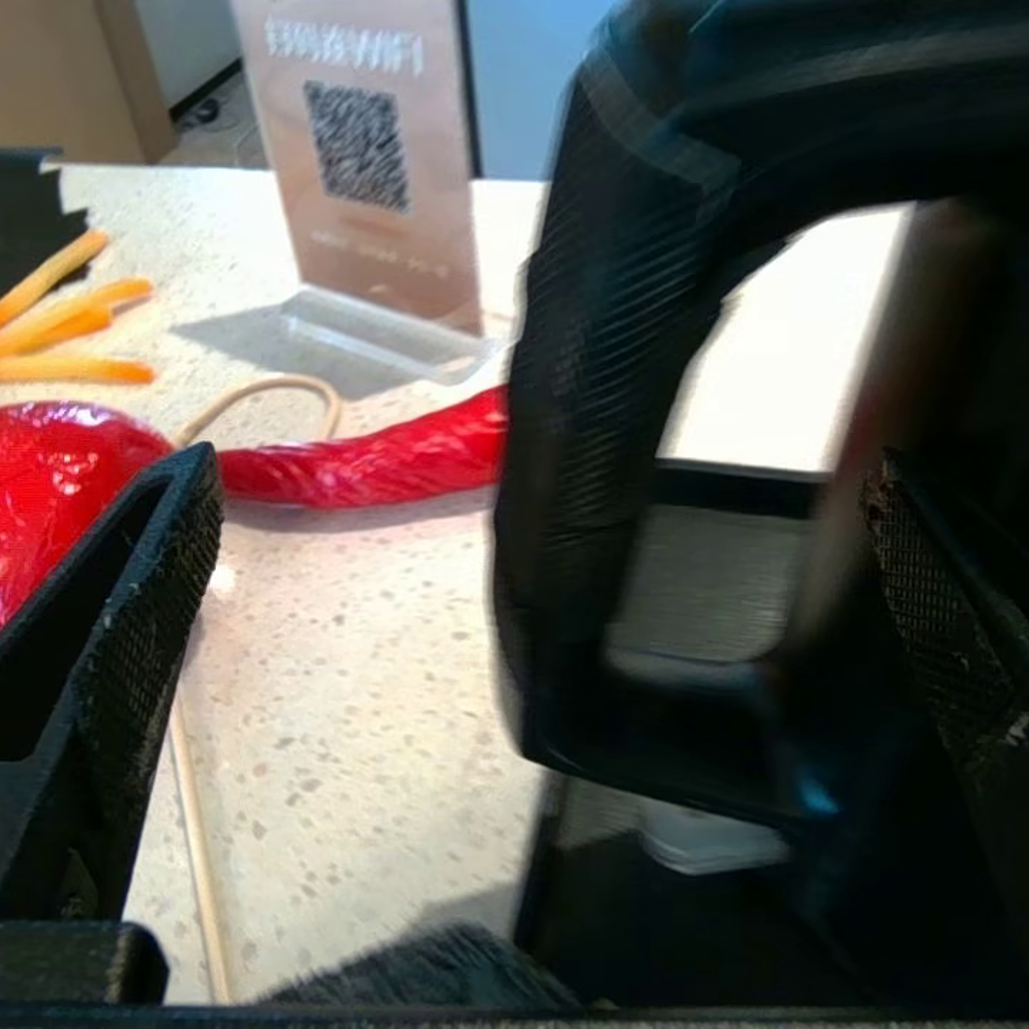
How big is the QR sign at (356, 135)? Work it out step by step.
Real span ≈ 4.2 cm
Edges: (348, 88), (368, 203)
Span in the image = sqrt((368 - 348)^2 + (203 - 88)^2) = 117 px
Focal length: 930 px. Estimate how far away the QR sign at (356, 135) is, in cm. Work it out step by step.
Distance from the camera = focal length * real span / span in the image = 930 * 4.2 / 117 = 33.4 cm
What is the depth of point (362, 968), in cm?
16.9
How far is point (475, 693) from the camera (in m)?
0.256
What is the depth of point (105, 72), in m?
2.461
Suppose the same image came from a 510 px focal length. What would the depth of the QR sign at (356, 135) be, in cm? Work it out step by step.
Distance from the camera = focal length * real span / span in the image = 510 * 4.2 / 117 = 18.3 cm
